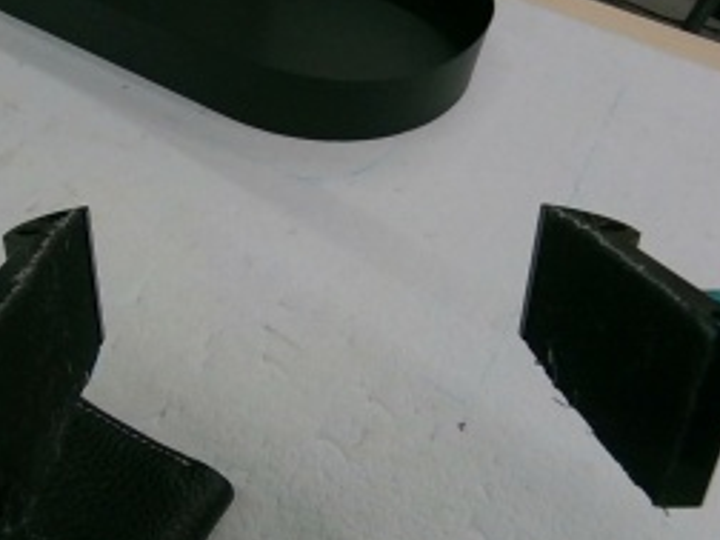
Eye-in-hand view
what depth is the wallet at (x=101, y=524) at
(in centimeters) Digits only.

14.0

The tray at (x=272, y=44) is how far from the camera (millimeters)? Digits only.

299

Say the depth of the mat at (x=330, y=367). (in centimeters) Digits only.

19.2

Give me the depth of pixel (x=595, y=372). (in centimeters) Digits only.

10.0

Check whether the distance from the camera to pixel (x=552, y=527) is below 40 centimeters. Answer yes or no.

Yes

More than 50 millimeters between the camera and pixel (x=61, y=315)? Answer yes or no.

Yes

